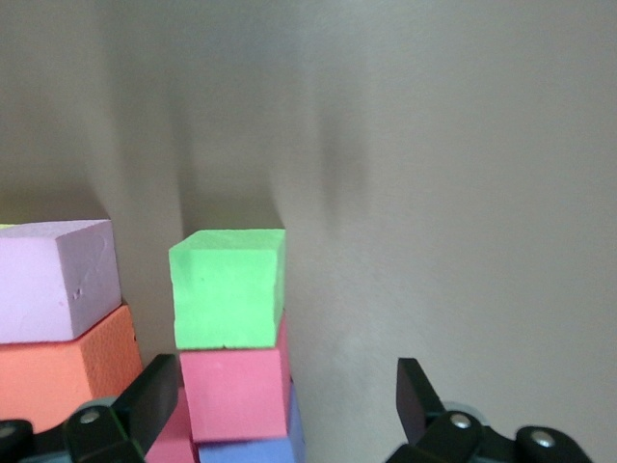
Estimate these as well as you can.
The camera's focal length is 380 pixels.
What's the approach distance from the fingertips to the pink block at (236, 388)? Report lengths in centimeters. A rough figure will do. about 5 centimeters
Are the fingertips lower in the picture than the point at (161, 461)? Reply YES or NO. NO
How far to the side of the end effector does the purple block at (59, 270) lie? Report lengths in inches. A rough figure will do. left 5 inches
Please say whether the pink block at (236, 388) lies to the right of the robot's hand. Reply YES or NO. NO
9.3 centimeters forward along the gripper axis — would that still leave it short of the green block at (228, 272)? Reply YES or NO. NO
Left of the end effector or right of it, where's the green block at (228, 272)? left
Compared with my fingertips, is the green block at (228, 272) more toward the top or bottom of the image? top
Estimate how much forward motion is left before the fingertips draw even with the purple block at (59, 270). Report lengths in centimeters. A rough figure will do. about 5 centimeters
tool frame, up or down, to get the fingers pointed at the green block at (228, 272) up
